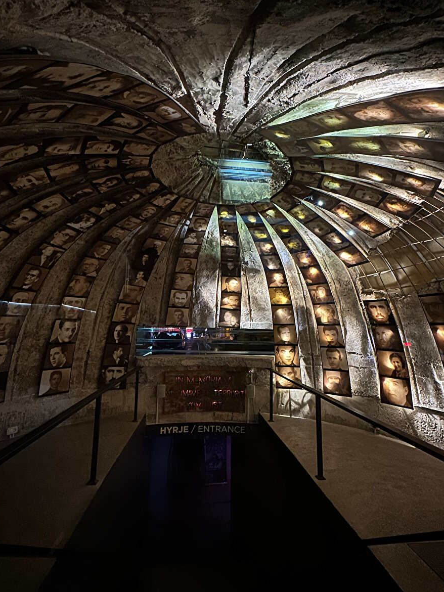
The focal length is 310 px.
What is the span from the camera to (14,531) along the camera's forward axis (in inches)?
109

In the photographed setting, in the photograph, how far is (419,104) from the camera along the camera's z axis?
296 centimetres

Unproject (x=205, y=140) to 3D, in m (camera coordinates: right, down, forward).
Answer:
(-0.24, -2.18, 4.29)

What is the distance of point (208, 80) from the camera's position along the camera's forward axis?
9.01 ft

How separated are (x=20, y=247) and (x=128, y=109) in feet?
13.2

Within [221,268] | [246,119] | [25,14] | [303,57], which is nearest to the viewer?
[25,14]

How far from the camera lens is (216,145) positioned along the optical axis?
15.2 feet

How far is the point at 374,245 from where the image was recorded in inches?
249

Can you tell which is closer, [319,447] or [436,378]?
[319,447]

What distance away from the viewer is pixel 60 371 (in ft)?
23.7

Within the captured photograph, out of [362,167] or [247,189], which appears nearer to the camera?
[362,167]

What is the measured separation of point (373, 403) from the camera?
22.8 ft

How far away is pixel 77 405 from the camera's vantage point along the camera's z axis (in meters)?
2.81

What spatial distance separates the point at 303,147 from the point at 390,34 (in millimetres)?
2110

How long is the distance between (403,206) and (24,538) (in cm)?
634

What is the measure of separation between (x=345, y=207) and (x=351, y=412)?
13.8 feet

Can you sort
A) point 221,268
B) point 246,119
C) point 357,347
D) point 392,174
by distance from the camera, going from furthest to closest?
point 221,268
point 357,347
point 392,174
point 246,119

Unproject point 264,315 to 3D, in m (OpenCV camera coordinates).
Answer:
(1.21, 0.56, 8.86)

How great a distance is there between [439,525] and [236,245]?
21.9ft

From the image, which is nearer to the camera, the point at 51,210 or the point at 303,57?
the point at 303,57

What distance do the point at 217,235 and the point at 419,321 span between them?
16.5ft

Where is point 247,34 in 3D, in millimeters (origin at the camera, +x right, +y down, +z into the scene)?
(177, -1849, 2159)

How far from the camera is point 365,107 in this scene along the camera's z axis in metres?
3.17
